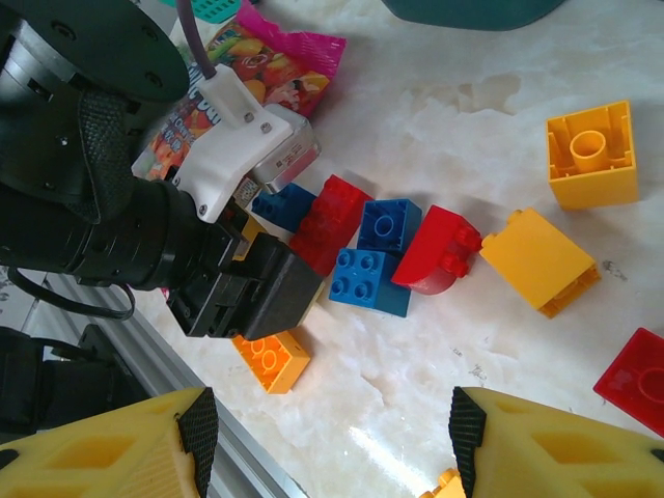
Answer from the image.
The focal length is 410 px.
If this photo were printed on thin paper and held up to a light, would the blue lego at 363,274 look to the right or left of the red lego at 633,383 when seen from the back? Right.
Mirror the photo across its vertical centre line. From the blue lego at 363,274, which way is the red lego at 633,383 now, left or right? Left.
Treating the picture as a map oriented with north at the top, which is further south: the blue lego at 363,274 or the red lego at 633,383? The red lego.
